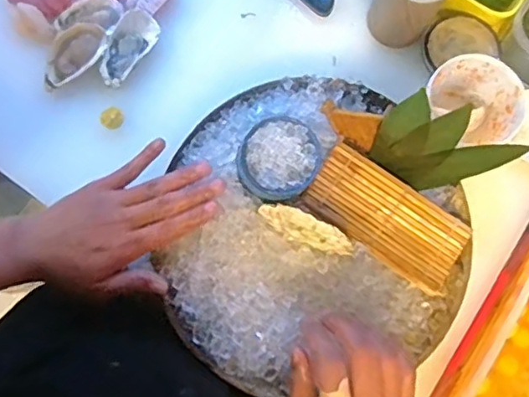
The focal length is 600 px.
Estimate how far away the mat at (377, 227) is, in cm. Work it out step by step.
Edge pixels: (318, 172), (456, 265)
Physical span ~ 14.8 cm
Span in pixels = sqrt((456 - 318)**2 + (265 - 172)**2) = 166 px
Distance from the camera = focal length * physical span / span in pixels = 600 * 14.8 / 166 = 53.5 cm
